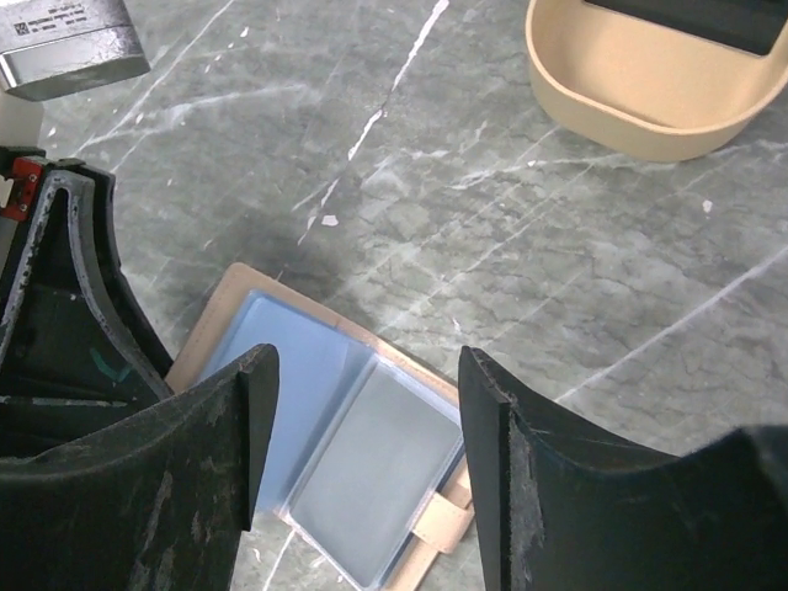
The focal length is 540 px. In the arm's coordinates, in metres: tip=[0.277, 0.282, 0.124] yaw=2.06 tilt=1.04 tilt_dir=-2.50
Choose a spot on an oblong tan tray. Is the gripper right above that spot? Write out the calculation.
Oblong tan tray: at (640, 85)
Spot straight below the gripper: (439, 366)
Error right in the image ≈ 0.097 m
Error up in the image ≈ 0.127 m
Image right, in the arm's axes = (cos(yaw), sin(yaw)) = (cos(2.06), sin(2.06)) = (-0.470, 0.883)
Image up, in the arm's axes = (-sin(yaw), cos(yaw)) = (-0.883, -0.470)
Move = error right × image right + error up × image up = 0.097 × (-0.470, 0.883) + 0.127 × (-0.883, -0.470) = (-0.158, 0.026) m
Goal = tip + move = (0.277, 0.282) + (-0.158, 0.026) = (0.119, 0.308) m
Length of the move = √((-0.158)² + 0.026²) = 0.160 m
Lined up (within 0.02 m)? 0.160 ≥ 0.02, so no
